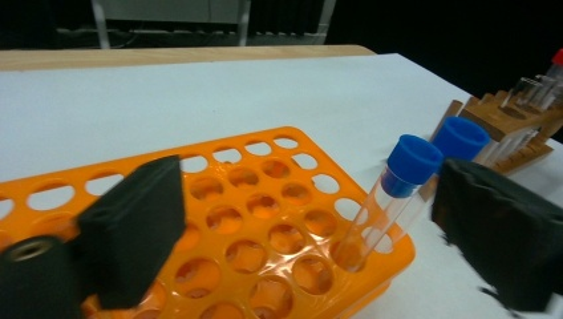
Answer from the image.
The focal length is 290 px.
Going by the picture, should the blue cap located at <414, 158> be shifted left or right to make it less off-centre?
Left
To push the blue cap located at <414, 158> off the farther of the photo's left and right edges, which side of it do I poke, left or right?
Right
